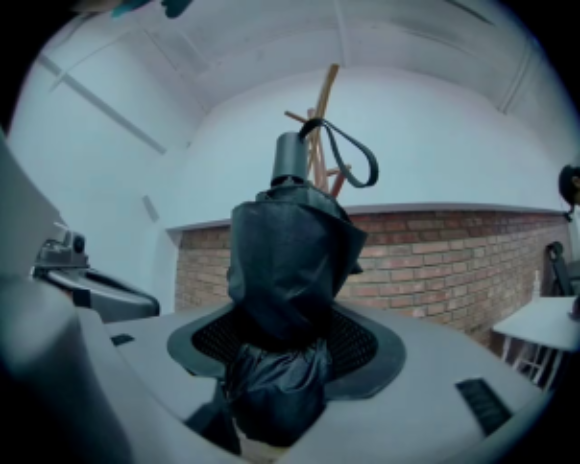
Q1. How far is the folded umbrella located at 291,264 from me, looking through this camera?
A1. 6.8 cm.

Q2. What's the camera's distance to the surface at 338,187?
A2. 23.7 cm.

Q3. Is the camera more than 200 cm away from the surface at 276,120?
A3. No.

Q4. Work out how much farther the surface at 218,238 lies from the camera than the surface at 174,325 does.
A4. 80.7 cm.

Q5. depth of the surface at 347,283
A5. 56.4 cm.

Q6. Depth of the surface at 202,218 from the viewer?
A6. 74.6 cm.

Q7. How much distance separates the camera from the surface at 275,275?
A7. 6.7 cm.

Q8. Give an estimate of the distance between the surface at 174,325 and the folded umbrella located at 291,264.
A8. 7.8 cm.

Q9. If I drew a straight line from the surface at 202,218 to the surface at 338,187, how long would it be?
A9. 79.8 cm.

